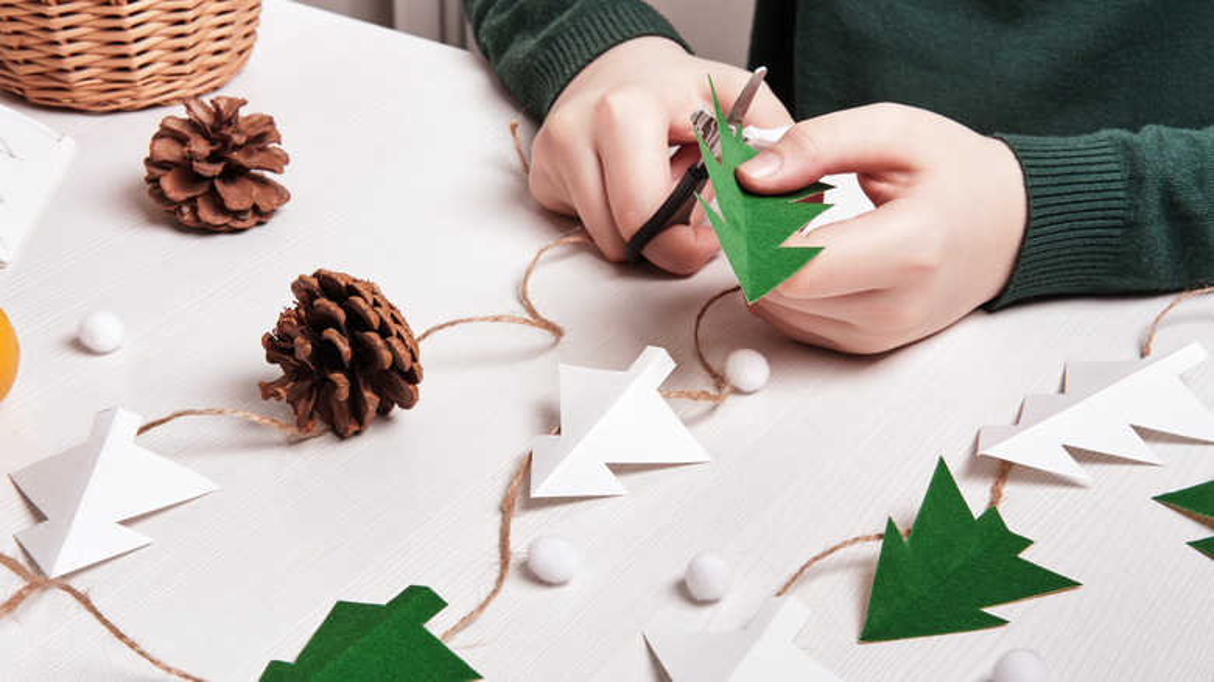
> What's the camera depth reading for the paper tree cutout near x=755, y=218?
511 millimetres
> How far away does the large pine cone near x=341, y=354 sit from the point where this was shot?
489 millimetres
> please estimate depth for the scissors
549 millimetres
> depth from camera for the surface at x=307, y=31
767 millimetres
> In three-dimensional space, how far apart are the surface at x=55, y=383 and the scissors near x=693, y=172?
258 millimetres
